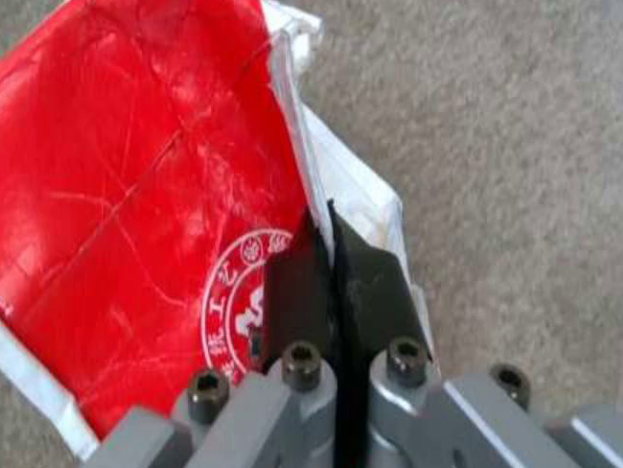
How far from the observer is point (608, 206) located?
189 mm

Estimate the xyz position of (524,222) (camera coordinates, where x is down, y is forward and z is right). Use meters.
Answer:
(-0.003, 0.184, 0.081)

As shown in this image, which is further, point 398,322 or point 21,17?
point 21,17

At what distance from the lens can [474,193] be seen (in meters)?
0.183

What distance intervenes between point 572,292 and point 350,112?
98 mm

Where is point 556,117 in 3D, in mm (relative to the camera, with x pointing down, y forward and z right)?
(-35, 192, 96)

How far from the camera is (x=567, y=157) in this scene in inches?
7.50

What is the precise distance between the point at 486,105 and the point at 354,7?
0.196 ft

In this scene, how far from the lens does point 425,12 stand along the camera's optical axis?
0.632 ft

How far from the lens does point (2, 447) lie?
5.85 inches

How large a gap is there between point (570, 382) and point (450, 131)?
82 mm

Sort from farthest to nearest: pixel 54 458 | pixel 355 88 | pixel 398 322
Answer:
pixel 355 88
pixel 54 458
pixel 398 322

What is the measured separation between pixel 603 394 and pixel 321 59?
140mm

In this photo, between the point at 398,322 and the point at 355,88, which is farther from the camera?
the point at 355,88

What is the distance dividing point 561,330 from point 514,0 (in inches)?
3.98

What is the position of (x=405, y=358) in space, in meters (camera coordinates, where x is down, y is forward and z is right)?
(0.018, 0.092, 0.018)

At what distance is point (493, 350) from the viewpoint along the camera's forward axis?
17.5cm

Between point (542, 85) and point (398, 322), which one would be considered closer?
point (398, 322)

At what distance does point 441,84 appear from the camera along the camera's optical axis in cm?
18.9

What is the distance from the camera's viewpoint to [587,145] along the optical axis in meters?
0.192

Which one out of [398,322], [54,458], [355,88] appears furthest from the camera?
[355,88]

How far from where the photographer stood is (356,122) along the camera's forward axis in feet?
0.595

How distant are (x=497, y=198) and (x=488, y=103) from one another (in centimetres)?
2.9
